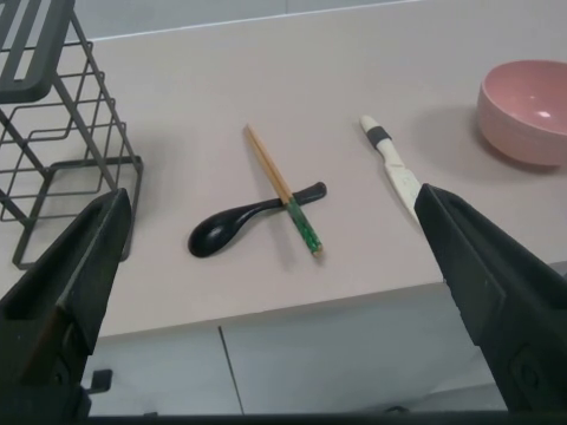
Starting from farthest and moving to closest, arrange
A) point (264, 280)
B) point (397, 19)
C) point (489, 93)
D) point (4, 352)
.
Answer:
point (397, 19), point (489, 93), point (264, 280), point (4, 352)

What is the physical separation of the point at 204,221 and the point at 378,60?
0.44m

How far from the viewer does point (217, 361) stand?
1.571 feet

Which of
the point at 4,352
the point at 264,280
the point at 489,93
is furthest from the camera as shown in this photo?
the point at 489,93

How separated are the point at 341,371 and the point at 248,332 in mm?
275

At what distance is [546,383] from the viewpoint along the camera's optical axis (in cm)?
7.9

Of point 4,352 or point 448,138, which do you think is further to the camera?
point 448,138

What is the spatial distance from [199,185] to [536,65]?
1.447 feet

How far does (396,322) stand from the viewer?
0.49 metres

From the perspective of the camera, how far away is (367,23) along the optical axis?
75.5 cm

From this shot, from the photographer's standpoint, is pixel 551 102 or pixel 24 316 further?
pixel 551 102

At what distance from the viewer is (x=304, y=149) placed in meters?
0.50

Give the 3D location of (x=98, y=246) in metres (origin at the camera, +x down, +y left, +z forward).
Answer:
(0.009, 0.049, 0.097)

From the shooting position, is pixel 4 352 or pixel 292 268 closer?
pixel 4 352

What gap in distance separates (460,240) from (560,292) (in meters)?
0.03

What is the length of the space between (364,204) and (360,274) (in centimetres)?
9.2

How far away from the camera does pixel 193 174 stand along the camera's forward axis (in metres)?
0.47

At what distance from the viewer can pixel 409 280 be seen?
1.244ft

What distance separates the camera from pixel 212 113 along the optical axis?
0.55 metres

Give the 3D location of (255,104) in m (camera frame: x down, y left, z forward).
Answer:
(-0.158, 0.041, 0.566)

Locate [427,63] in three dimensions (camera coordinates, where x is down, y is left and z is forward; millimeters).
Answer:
(-244, -233, 657)

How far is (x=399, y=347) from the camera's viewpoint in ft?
1.90

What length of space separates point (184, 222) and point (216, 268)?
7.1 cm
